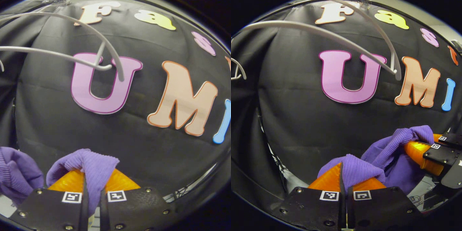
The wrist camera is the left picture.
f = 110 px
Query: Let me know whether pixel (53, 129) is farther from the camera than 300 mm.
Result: yes
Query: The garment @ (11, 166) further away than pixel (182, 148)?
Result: no
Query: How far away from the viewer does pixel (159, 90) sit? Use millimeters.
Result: 406
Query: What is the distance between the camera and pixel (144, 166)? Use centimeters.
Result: 49.0
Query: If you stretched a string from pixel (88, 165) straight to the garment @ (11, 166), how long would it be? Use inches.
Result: 4.1
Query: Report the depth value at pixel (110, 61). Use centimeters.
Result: 40.9
